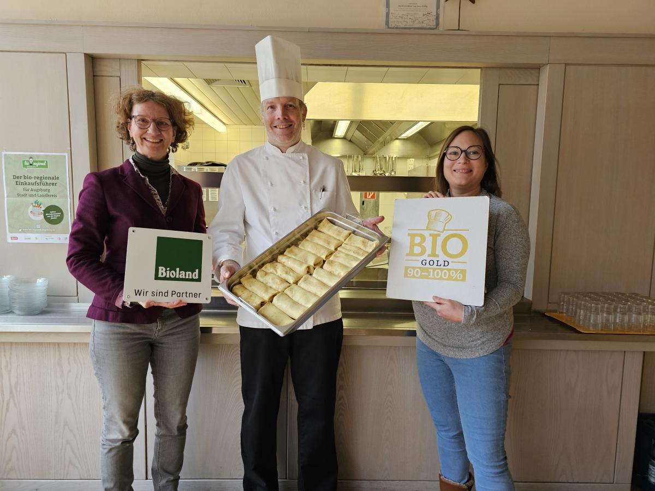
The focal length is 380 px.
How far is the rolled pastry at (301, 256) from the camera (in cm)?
135.2
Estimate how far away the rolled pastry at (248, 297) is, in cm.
123.1
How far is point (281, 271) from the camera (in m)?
1.32
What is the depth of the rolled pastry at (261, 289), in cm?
126.6
